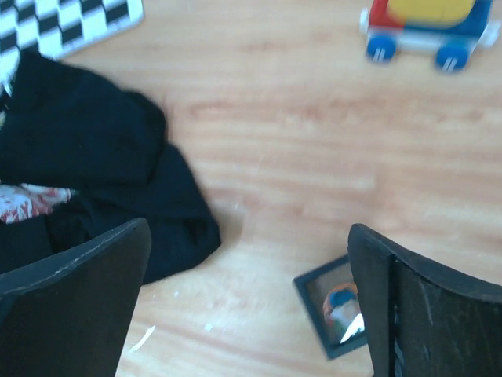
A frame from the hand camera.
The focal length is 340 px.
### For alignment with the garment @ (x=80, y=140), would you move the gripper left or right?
left

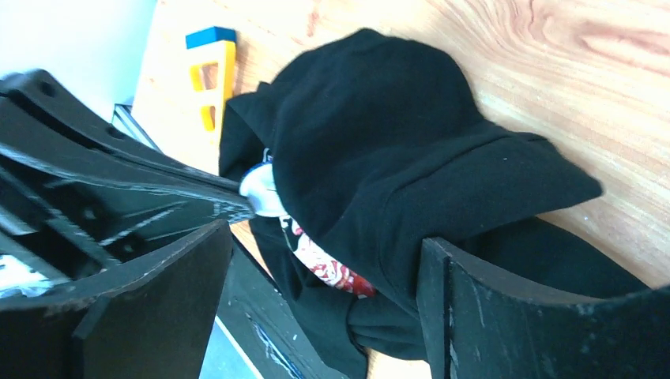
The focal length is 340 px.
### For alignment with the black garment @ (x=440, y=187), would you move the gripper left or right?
right

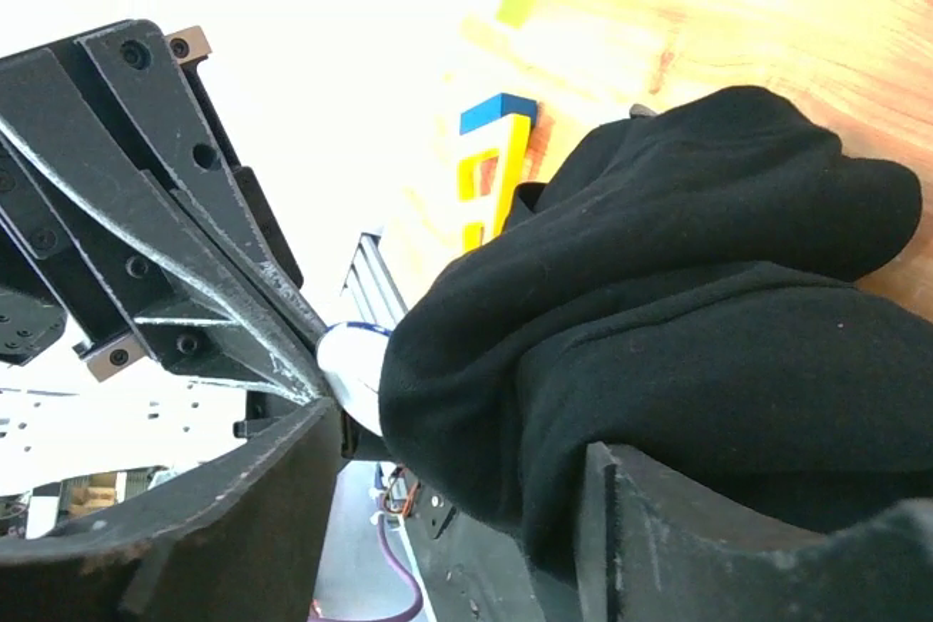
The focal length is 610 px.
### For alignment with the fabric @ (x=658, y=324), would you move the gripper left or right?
right

